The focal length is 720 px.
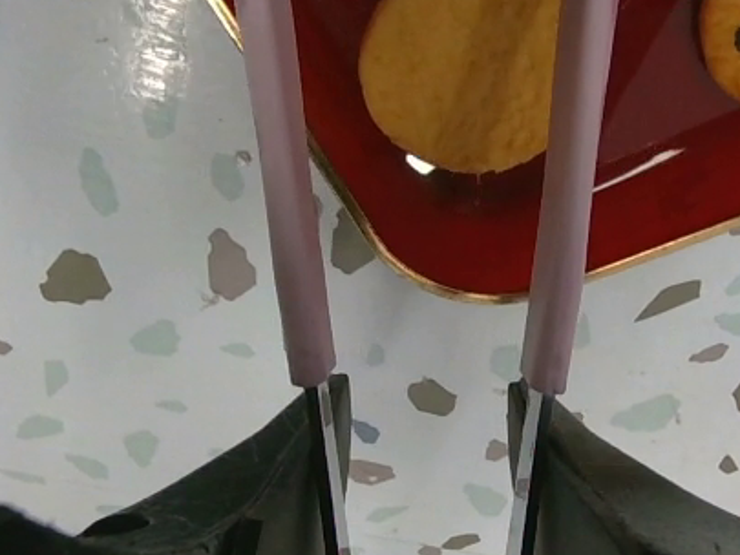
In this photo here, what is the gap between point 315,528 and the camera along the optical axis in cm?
10.1

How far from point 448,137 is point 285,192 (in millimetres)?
51

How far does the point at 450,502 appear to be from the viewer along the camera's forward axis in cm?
23.3

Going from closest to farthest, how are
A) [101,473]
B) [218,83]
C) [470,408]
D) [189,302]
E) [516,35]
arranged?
1. [516,35]
2. [218,83]
3. [189,302]
4. [470,408]
5. [101,473]

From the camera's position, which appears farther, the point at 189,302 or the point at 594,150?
the point at 189,302

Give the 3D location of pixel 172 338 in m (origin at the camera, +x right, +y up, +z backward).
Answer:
(-0.051, -0.016, -0.192)

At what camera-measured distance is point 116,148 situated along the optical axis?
0.158 metres

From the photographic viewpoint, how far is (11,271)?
0.594 feet

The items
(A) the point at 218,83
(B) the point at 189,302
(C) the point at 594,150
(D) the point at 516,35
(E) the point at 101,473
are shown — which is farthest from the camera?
(E) the point at 101,473

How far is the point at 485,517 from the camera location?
0.238 meters

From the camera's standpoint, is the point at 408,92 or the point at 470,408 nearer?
the point at 408,92

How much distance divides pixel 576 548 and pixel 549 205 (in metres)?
0.048

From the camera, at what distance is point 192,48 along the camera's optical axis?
0.472 ft

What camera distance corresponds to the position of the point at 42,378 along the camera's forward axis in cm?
20.4

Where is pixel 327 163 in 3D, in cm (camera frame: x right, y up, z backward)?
(-0.7, 2.1, -13.3)

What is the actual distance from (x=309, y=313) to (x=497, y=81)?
0.060 metres

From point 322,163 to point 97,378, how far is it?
0.353ft

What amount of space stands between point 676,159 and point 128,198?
12.0 centimetres

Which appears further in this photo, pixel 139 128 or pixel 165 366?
pixel 165 366

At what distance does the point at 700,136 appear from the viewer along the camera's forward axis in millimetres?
143

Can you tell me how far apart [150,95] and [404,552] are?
7.01 inches

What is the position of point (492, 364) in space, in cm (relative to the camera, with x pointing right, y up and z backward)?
(3.3, -2.4, -19.3)

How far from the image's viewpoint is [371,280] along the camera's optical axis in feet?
0.581
